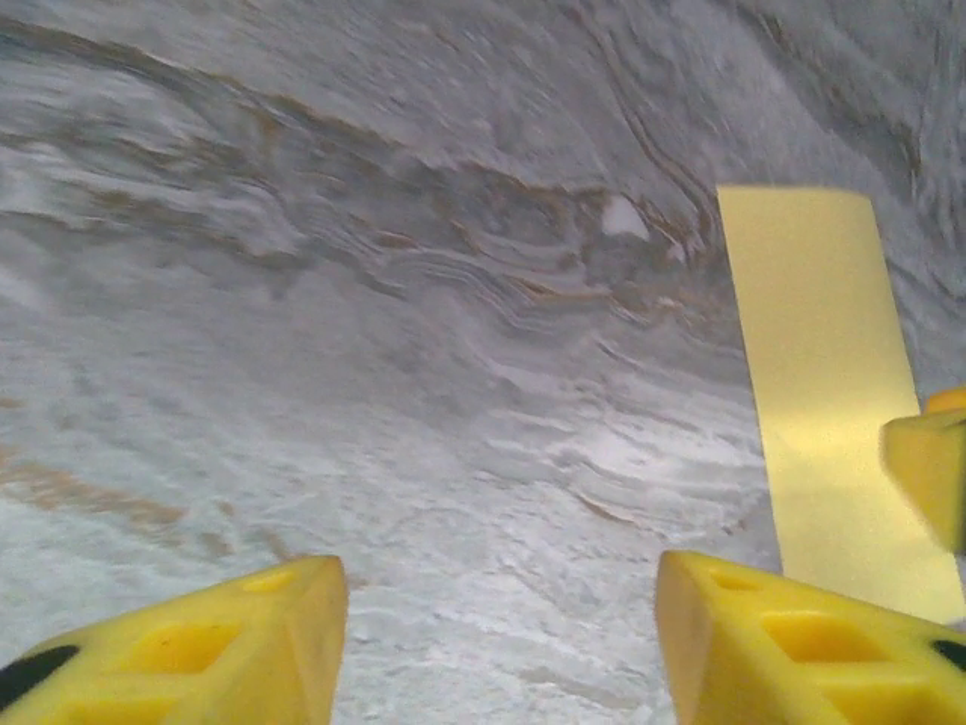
(1) How far back from the lens is the paper at [817, 305]? No need to be exact. Don't use digits.
Solution: Twenty-seven centimetres
(2) Align with the paper at [817, 305]: left or right?
Solution: Right
